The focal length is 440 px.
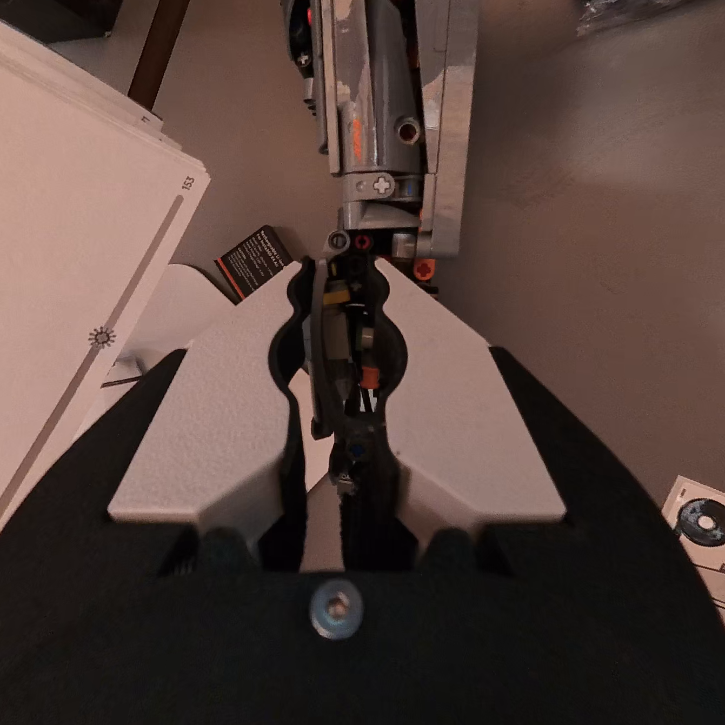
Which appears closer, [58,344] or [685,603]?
[685,603]

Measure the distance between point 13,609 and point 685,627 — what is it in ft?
0.26

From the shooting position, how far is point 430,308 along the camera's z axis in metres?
0.11

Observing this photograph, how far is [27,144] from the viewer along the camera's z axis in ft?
0.36

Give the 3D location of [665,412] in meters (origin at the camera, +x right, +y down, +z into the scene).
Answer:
(0.151, 0.021, 0.233)

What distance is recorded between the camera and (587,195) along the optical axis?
0.21m

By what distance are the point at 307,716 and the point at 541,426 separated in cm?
5.5

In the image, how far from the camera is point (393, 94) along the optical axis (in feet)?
0.38

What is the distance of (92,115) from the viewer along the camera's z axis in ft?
0.39

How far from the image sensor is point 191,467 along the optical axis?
0.07m

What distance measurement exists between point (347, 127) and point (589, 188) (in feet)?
0.50

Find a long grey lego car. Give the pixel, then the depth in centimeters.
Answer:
(378, 79), 11.2 centimeters

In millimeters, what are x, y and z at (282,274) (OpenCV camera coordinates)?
(-23, -26, 119)

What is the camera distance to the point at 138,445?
73 millimetres

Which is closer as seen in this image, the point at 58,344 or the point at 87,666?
the point at 87,666

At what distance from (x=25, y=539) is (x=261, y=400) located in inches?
1.52

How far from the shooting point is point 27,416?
0.335 ft

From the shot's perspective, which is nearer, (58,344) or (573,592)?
(573,592)
